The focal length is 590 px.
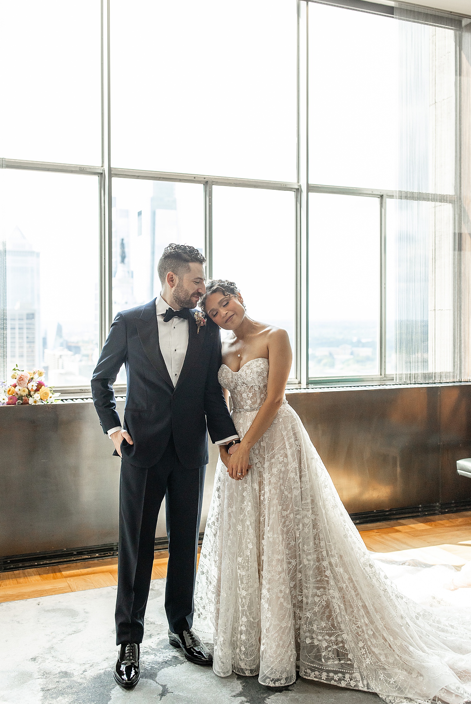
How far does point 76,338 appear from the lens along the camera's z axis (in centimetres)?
423

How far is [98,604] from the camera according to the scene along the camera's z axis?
315 cm

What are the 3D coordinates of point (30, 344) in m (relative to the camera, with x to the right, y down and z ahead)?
(-1.43, -0.05, 4.10)

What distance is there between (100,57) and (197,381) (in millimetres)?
2925

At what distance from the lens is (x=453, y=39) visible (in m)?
5.19

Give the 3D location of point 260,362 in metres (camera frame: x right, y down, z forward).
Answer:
(0.11, 0.05, 2.52)

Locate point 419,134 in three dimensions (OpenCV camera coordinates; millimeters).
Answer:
(1605, -1890, 5100)

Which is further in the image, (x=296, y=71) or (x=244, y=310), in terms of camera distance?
(x=296, y=71)

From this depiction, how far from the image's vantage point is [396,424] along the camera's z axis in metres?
4.74

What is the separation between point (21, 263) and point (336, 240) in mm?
2588

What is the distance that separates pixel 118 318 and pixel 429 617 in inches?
76.1

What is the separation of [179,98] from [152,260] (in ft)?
4.21

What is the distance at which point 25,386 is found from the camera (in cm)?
379

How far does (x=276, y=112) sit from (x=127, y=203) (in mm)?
1519

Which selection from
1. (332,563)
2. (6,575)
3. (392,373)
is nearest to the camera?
(332,563)

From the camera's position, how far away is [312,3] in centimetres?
481

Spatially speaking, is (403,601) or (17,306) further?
(17,306)

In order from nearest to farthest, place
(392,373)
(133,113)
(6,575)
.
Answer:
1. (6,575)
2. (133,113)
3. (392,373)

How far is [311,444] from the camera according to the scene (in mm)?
2585

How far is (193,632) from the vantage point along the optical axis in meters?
2.63

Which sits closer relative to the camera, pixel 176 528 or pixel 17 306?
pixel 176 528

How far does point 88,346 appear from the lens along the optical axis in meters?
4.25

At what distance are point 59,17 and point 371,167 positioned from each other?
277 cm
